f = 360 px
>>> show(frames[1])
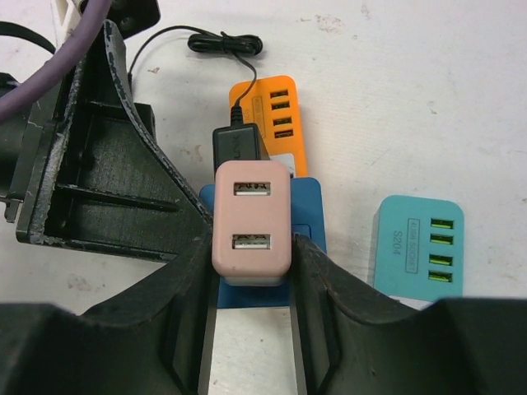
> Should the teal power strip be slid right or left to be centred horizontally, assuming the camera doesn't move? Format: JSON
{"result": "left"}
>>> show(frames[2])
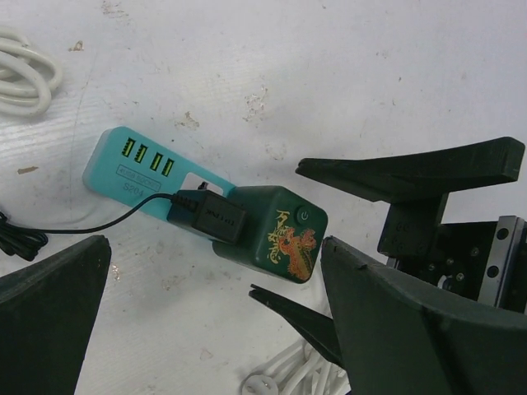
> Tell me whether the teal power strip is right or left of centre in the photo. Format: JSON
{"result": "left"}
